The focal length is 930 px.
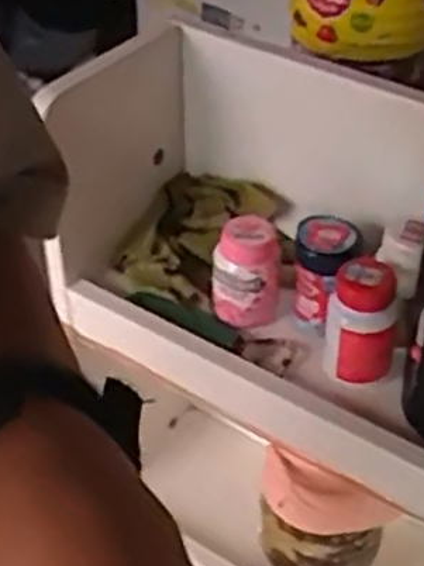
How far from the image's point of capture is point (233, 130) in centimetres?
70.6

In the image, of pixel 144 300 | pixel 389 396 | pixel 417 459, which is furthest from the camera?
pixel 144 300

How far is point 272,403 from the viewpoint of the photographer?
63.2cm

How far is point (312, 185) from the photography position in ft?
2.288

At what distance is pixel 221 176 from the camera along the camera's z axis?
728 mm

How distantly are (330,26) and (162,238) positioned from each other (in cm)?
21.1

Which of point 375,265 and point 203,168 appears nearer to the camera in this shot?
point 375,265

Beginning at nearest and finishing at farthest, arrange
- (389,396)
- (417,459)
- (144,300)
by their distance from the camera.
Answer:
1. (417,459)
2. (389,396)
3. (144,300)

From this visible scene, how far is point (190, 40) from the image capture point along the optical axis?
26.82 inches

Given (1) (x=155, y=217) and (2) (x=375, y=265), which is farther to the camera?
(1) (x=155, y=217)

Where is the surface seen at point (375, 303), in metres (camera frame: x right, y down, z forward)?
(0.106, 0.013, 0.600)

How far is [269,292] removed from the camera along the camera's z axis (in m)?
0.674

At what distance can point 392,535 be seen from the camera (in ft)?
2.346

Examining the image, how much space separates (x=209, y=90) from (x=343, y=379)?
23.4cm

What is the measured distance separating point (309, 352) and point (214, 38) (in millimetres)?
233

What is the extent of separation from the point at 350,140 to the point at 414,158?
49 mm

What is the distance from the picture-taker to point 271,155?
0.702 metres

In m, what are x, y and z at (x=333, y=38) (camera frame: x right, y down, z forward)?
(0.096, -0.193, 0.731)

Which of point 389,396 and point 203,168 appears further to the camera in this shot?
point 203,168

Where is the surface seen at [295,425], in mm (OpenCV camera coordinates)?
(57, 97, 630)

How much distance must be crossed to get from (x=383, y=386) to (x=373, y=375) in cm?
1.0

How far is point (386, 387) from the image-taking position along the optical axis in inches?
25.21

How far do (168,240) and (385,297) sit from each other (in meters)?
0.190
